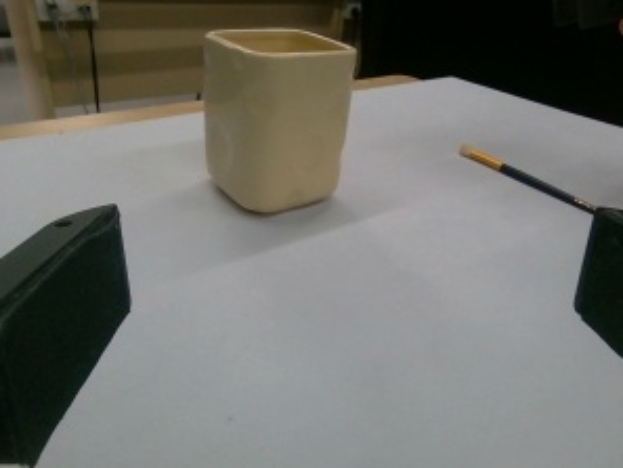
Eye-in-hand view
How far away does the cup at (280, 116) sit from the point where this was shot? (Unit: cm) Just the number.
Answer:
28.1
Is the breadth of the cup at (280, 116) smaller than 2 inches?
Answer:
No.
